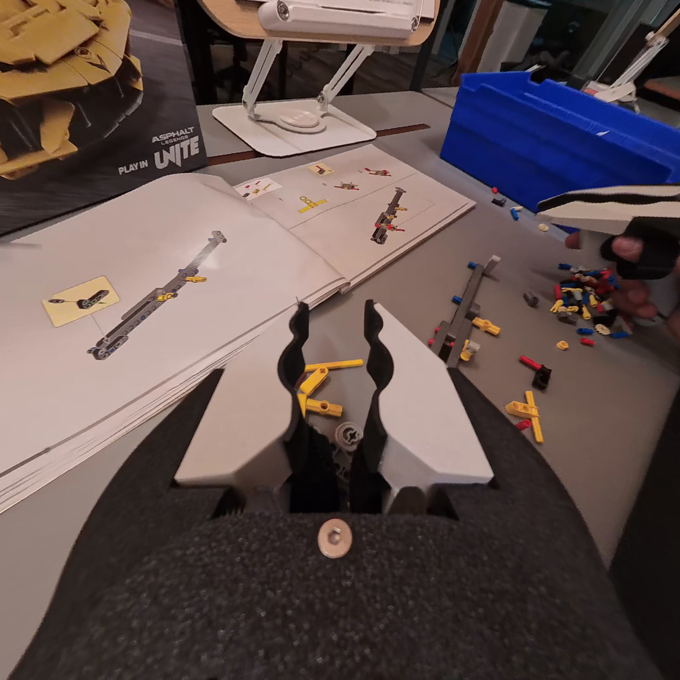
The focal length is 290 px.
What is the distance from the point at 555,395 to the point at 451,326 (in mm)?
97

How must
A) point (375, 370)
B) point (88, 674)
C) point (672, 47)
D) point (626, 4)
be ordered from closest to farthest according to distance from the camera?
point (88, 674) < point (375, 370) < point (672, 47) < point (626, 4)

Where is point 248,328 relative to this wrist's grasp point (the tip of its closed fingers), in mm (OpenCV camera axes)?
(-68, 6, 59)

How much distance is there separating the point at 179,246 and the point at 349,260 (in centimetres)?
15.1

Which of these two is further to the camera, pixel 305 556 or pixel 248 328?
pixel 248 328

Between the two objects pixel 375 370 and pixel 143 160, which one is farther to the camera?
pixel 143 160

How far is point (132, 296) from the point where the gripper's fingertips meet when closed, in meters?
0.171

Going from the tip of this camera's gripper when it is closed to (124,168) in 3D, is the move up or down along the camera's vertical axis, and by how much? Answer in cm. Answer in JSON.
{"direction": "up", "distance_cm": 15.1}

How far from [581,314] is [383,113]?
518 millimetres

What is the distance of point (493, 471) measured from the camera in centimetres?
6.4

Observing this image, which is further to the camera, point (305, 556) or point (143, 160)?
point (143, 160)

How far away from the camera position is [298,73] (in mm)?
2667

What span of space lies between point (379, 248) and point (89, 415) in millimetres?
269

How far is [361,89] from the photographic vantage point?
2821 mm

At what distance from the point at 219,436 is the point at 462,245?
1.118 ft

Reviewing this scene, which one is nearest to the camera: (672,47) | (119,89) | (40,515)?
(40,515)

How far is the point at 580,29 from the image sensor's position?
4.036 m

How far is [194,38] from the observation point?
144.5 centimetres

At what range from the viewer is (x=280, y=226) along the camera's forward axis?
0.274 metres

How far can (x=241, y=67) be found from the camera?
6.591ft

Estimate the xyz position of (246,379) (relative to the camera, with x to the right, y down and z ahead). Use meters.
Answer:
(-0.030, 0.012, 0.090)

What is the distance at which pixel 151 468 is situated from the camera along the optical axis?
0.065 m

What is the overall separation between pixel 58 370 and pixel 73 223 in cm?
13.9

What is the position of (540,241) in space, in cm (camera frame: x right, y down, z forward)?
(25.9, -12.8, 36.8)

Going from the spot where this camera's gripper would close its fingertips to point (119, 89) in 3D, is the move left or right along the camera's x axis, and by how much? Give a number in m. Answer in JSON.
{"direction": "left", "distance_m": 0.187}

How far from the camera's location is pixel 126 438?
0.165 m

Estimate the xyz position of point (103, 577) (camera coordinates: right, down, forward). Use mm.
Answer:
(-40, 40, 48)
